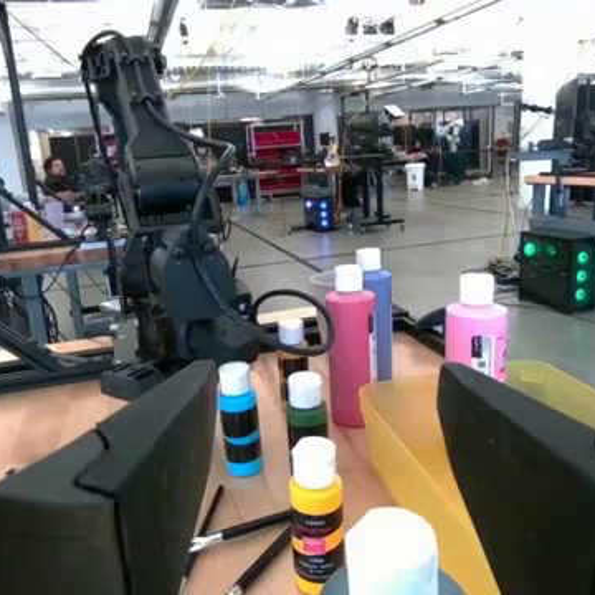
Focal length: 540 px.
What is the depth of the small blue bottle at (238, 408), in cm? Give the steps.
Real span ≈ 10.5 cm
Edge pixels: (233, 362), (246, 477)
Span in the image = √((246 − 233)² + (477 − 362)²) = 116 px
Depth = focal length × real span ÷ span in the image = 540 × 10.5 ÷ 116 = 48.9 cm
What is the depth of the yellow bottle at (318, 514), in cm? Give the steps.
Real span ≈ 3.1 cm
Edge pixels: (293, 516), (343, 514)
Span in the image = √((343 − 293)² + (516 − 514)²) = 50 px
Depth = focal length × real span ÷ span in the image = 540 × 3.1 ÷ 50 = 33.5 cm
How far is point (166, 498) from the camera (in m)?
0.07
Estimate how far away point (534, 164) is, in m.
3.81
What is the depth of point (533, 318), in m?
3.38
